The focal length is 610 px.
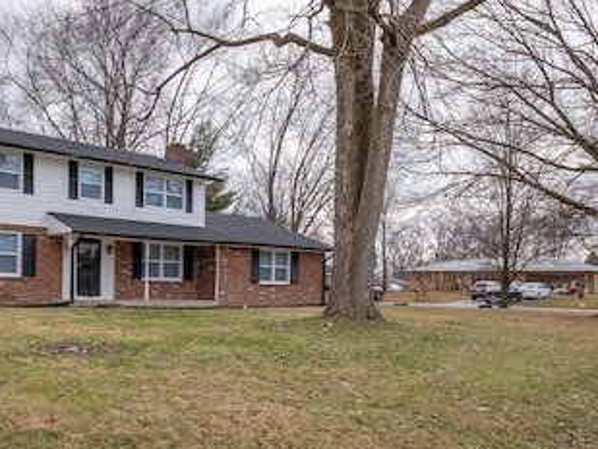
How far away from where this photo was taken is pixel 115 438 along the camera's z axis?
4942 mm

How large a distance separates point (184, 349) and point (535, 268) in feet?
178

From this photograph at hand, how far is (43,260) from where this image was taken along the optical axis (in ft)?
60.5

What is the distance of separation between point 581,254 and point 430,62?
71.3 meters

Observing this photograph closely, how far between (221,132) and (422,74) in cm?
317

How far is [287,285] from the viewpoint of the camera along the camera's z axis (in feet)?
82.9

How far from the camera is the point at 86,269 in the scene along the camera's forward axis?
64.9ft

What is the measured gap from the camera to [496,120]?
60.8ft

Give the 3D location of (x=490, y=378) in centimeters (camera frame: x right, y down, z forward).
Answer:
(256, 212, 848)

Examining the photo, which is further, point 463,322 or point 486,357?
point 463,322

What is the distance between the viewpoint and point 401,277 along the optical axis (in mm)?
80699

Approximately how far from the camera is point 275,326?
11.7 m

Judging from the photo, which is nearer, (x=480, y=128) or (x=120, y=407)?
(x=120, y=407)

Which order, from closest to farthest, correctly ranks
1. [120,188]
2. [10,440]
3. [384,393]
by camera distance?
[10,440] → [384,393] → [120,188]

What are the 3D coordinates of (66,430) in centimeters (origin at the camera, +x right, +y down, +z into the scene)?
(-201, 179, 497)

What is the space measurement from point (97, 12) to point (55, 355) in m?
4.92

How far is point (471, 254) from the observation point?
57.4 m

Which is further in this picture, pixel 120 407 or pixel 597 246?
pixel 597 246

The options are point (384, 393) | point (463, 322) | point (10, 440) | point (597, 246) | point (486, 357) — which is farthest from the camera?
point (597, 246)

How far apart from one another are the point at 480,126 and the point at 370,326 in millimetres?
9689

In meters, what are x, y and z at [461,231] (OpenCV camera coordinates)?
(13.67, 0.86, 54.77)

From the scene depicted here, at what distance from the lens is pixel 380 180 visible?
1230 centimetres

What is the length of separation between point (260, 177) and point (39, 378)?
117ft
